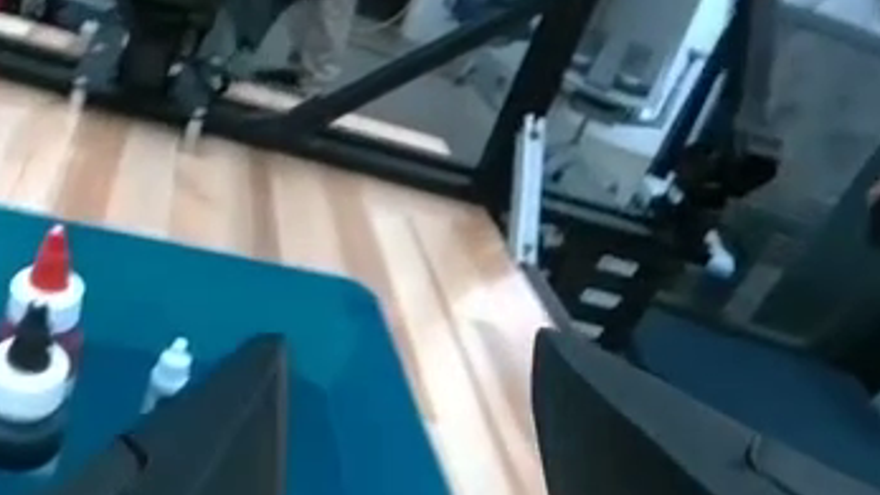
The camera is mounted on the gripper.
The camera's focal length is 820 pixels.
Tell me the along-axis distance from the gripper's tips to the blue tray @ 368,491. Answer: about 24.1 cm
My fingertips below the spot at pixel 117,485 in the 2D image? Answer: no
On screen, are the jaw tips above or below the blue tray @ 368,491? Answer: above
